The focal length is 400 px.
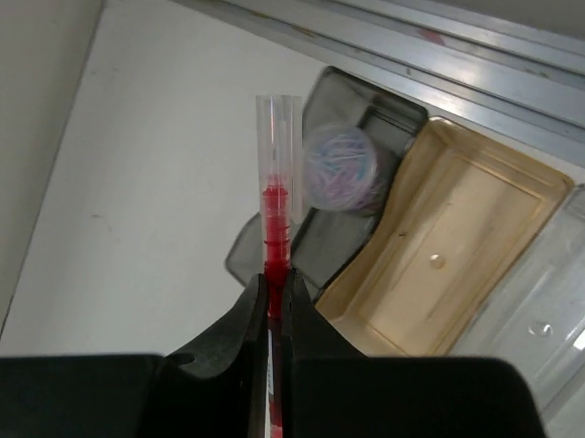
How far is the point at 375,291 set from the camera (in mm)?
299

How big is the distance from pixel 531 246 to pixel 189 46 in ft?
1.179

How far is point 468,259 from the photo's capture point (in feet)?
0.875

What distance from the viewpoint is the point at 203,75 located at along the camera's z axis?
39.9 cm

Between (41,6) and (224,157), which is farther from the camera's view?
(41,6)

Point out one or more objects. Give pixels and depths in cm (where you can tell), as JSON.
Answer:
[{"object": "round greyish-purple disc", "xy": [339, 167], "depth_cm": 26.4}, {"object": "smoky grey box", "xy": [373, 96]}, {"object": "amber box", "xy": [494, 186], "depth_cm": 26.1}, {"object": "clear box", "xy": [575, 277]}]

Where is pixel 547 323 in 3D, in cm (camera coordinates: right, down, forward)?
(15.8, 6.5, 24.2)

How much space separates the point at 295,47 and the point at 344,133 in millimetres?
151

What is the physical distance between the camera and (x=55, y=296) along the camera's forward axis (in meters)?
0.528

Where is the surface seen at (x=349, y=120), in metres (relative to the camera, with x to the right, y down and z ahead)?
(0.042, -0.073, 0.300)

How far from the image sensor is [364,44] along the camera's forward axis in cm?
33.3

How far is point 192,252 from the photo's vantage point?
1.309 feet

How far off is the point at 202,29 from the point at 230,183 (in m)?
0.161

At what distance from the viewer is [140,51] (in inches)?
17.75

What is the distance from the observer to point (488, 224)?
0.261 meters

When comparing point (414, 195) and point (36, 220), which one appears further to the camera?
point (36, 220)

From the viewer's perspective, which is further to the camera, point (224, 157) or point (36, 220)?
point (36, 220)

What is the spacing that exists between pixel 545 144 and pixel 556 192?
0.125 feet
